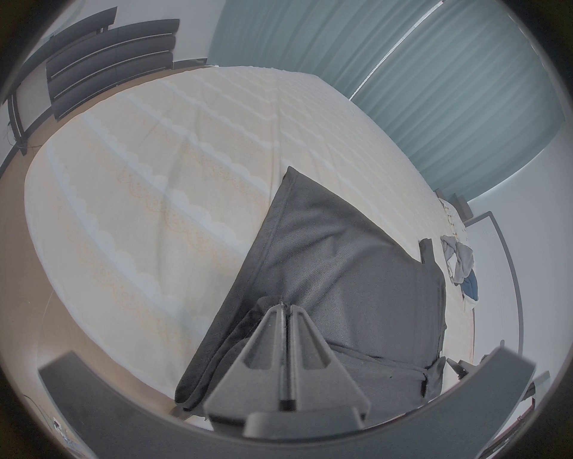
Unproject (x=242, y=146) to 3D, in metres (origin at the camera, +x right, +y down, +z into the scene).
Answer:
(-0.061, -0.118, 0.200)

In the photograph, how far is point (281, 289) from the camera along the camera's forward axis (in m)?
0.140

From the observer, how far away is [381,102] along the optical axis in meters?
0.953

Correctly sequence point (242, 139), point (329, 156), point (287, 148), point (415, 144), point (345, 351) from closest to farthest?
point (345, 351)
point (242, 139)
point (287, 148)
point (329, 156)
point (415, 144)

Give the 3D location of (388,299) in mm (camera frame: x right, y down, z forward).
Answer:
(160, 109, 201)

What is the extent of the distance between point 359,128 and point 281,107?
0.406 m

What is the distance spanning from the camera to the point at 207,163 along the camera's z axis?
0.163m

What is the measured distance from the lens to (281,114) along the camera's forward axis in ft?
0.953

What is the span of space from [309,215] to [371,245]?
123 mm

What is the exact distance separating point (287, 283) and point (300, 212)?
0.269 ft

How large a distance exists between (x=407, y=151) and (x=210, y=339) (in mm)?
1805

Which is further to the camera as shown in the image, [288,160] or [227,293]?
[288,160]

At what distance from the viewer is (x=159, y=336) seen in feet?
0.271

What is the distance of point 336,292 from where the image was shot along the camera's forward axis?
0.542ft

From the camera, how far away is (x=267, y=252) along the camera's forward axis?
0.145 meters

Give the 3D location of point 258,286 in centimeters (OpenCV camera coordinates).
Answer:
(-2.4, 5.0, 13.1)

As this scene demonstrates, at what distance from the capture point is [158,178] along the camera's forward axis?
0.129 m

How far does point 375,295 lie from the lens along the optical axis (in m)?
0.192

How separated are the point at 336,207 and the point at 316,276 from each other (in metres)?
0.103

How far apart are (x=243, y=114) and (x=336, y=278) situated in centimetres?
30.8

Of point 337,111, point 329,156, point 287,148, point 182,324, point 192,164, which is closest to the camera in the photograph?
point 182,324

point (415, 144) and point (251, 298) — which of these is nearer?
point (251, 298)

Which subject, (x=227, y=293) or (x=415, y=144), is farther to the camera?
(x=415, y=144)
